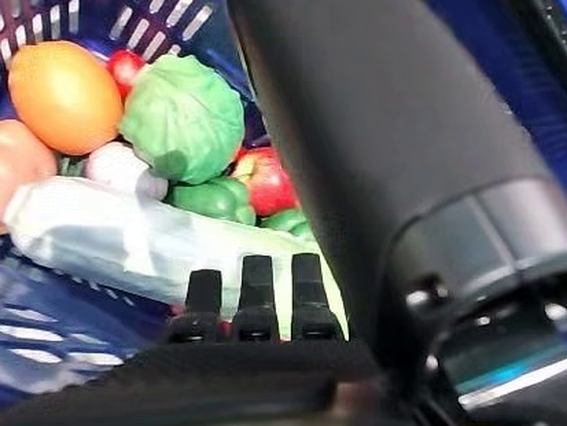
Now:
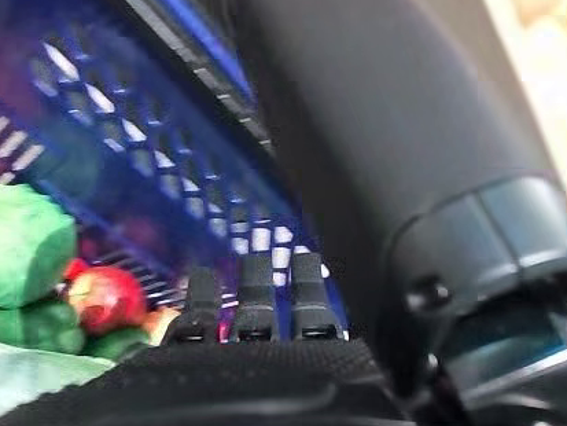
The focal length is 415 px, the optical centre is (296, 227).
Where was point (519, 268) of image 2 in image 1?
on the gripper
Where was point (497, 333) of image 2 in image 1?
on the gripper
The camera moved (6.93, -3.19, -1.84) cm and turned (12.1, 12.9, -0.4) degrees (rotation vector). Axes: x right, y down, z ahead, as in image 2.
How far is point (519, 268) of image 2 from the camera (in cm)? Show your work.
Match in image 1: it moves with the camera, so can't triangulate
Estimated depth ≈ 4.9 cm
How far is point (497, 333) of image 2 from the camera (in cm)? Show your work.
Match in image 1: it moves with the camera, so can't triangulate
Estimated depth ≈ 5.7 cm
